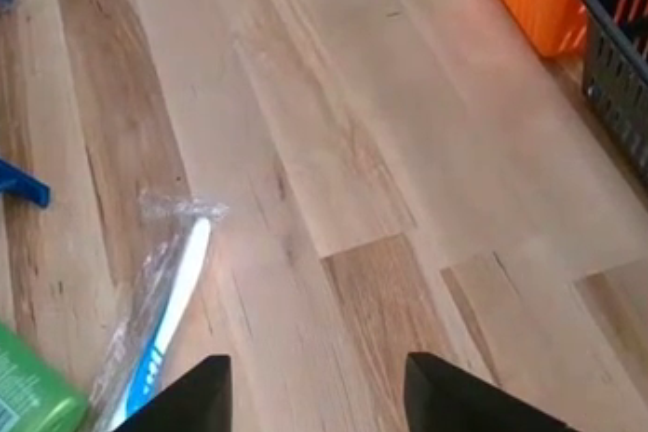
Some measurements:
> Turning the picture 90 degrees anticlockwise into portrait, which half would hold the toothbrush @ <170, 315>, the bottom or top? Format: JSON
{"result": "bottom"}
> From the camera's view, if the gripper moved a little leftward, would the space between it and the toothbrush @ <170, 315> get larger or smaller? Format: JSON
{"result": "smaller"}
